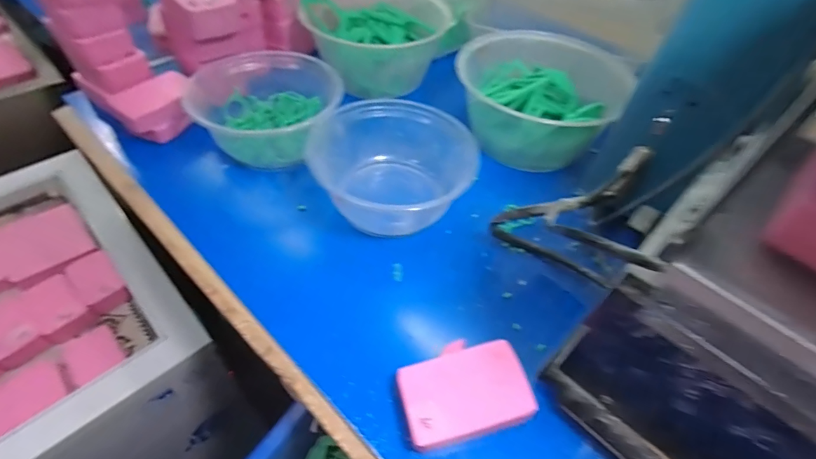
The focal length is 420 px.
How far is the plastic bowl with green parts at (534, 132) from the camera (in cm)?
43.4
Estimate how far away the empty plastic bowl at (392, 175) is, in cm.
37.1
